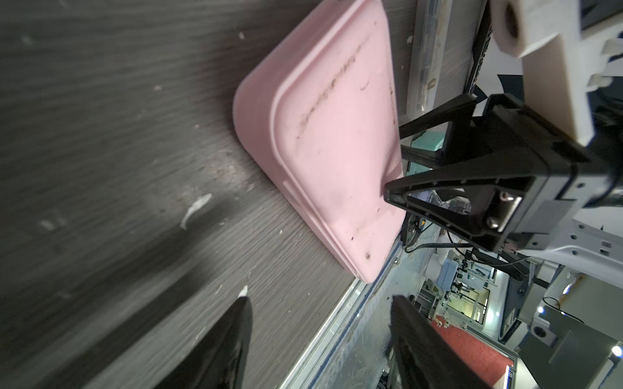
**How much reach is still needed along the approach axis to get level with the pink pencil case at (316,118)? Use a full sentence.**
Along the gripper's pointing direction, the pink pencil case at (316,118) lies ahead of the fingertips by 22 mm.

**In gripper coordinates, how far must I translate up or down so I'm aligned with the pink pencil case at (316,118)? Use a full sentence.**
The TCP, moving up or down in gripper coordinates to center on the pink pencil case at (316,118), needs to go 73 mm up.

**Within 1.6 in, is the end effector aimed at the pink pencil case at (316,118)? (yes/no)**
no

